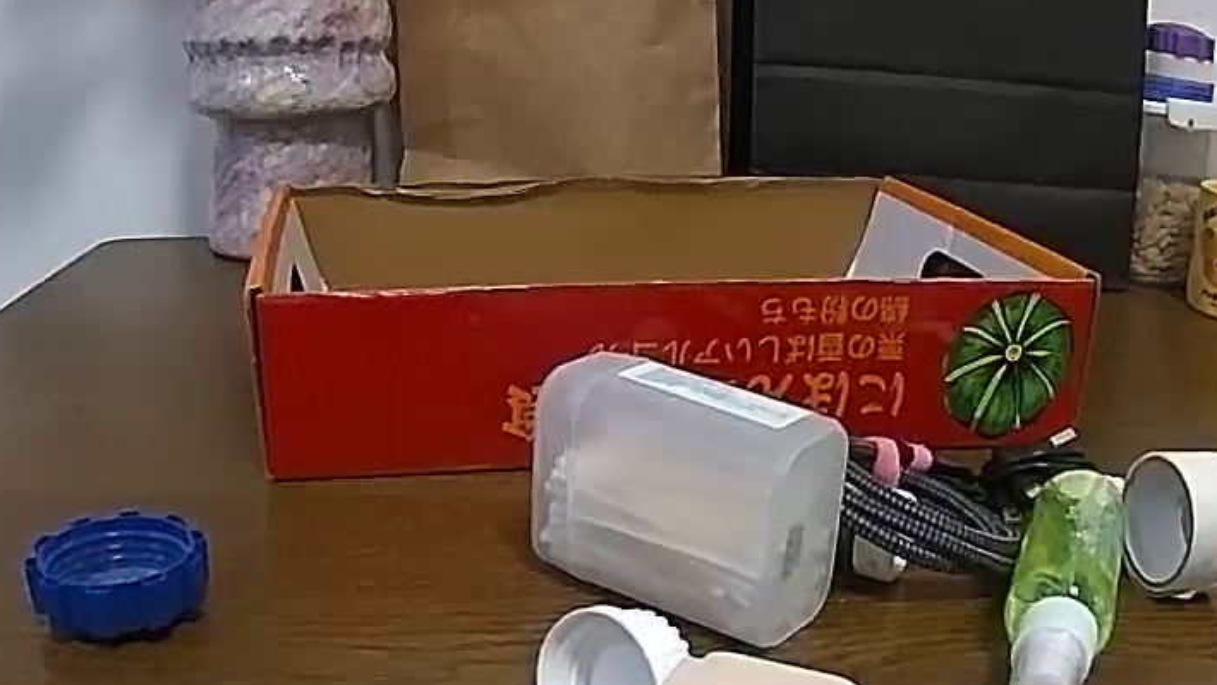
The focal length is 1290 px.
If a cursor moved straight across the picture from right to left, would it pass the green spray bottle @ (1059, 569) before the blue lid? Yes.
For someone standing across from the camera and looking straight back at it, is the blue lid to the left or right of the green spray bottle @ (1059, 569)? Right.
